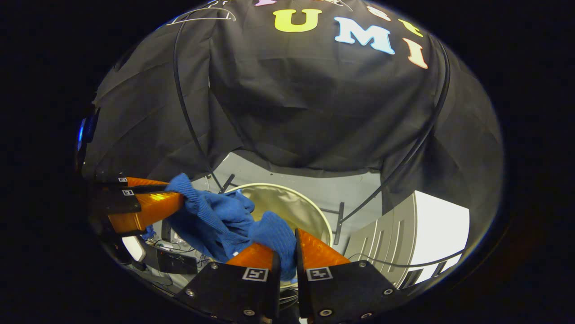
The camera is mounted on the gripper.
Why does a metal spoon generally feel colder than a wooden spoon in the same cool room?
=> Metal conducts heat away from the hand more quickly than wood does.
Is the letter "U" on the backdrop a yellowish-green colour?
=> Yes, it is.
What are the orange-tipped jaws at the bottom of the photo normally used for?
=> Grasping and holding objects.
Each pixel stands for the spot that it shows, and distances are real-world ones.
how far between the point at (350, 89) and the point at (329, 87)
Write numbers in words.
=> Ten centimetres.
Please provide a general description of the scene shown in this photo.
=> A wide-angle view shows a piece of blue fabric near the gripper, in front of a round, pale container on a grey surface. A large dark cloth hangs in the background, and a pale, ribbed object stands to the right. The edges of the image are black.
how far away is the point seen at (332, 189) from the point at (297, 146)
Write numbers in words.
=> Forty-six centimetres.
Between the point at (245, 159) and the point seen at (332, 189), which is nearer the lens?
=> The point seen at (332, 189).
